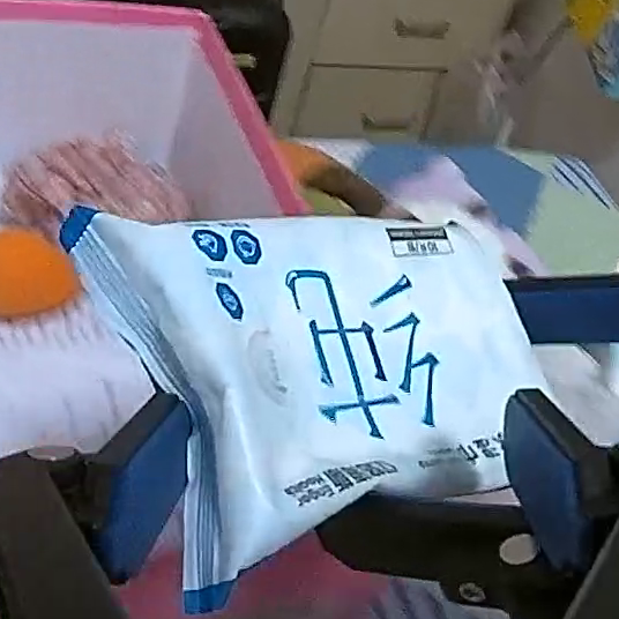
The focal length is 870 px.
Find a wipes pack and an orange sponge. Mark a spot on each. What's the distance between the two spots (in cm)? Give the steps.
Wipes pack: at (335, 360), depth ≈ 17.0 cm
Orange sponge: at (21, 276), depth ≈ 36.8 cm
Difference across the image ≈ 14.2 cm
Depth difference = 36.8 - 17.0 = 19.8 cm
Total distance = √(difference across the image² + depth difference²) = √(14.2² + 19.8²) = 24.4 cm
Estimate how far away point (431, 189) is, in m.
0.511
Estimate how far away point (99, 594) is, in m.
0.070
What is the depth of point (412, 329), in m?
0.186
